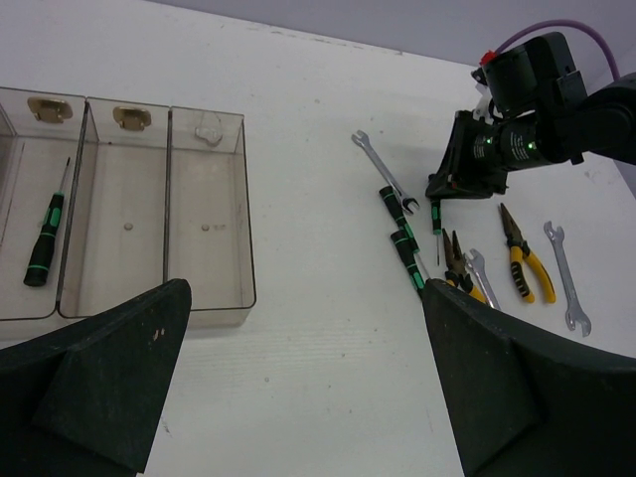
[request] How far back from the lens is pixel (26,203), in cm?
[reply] 37.6
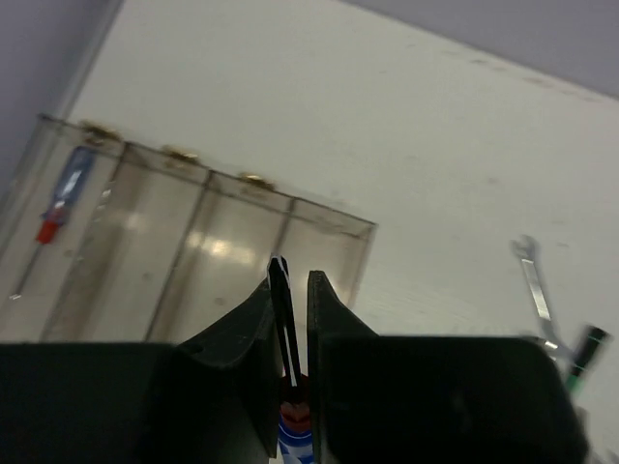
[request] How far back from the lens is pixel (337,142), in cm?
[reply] 39.5
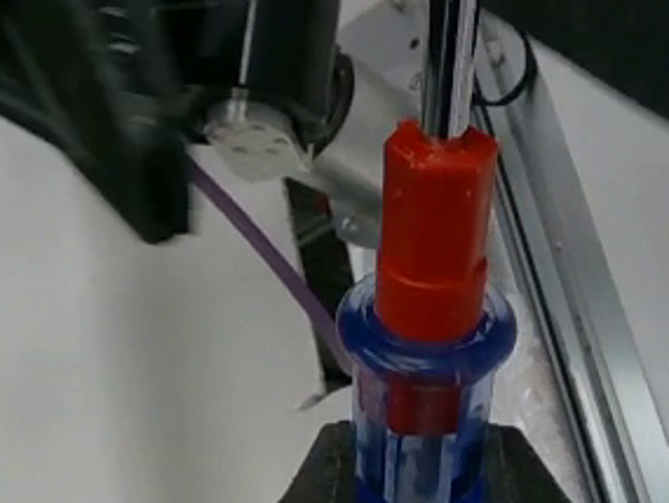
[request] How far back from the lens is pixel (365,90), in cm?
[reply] 42.3
